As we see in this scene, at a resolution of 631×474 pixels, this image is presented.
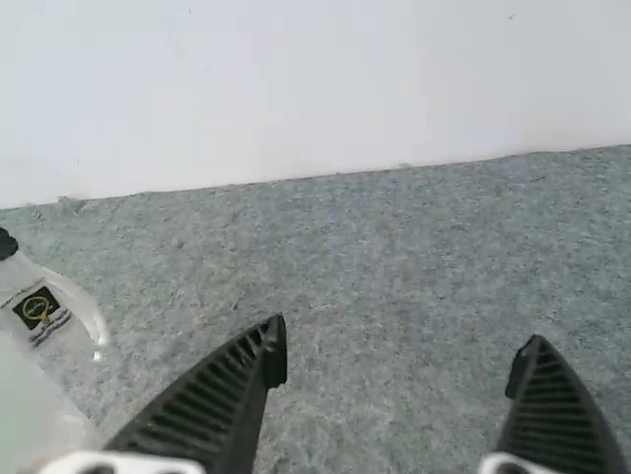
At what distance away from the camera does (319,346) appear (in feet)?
1.164

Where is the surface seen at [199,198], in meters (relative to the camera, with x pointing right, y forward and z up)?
(-0.149, 0.532, 0.046)

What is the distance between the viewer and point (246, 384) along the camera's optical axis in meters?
0.103

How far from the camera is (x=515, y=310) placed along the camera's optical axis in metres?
0.339

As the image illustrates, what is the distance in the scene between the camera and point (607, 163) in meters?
0.415

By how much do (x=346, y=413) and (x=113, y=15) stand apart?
1.355 ft

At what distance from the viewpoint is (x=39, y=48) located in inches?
17.91

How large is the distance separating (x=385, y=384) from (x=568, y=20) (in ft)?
1.099

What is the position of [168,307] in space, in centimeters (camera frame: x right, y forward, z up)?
(-14.7, 42.0, -6.6)

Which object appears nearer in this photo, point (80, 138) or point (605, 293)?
point (605, 293)

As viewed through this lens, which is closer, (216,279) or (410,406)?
(410,406)

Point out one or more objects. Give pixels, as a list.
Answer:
- small yellow-and-black label [39,309]

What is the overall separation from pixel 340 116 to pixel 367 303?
20.2 centimetres

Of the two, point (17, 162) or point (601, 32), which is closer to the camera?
point (601, 32)

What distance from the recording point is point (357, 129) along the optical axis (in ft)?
1.551

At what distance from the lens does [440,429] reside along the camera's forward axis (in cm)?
28.4

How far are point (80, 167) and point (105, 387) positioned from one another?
0.313 metres

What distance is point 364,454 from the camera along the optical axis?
0.930 ft
